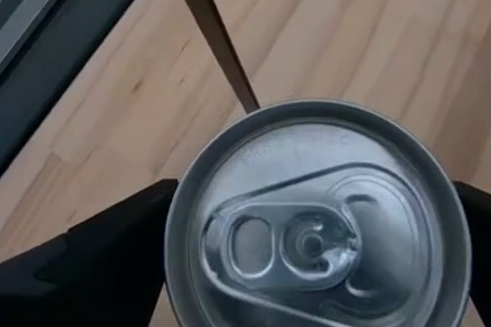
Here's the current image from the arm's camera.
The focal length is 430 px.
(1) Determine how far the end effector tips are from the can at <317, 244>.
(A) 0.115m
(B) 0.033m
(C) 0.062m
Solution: B
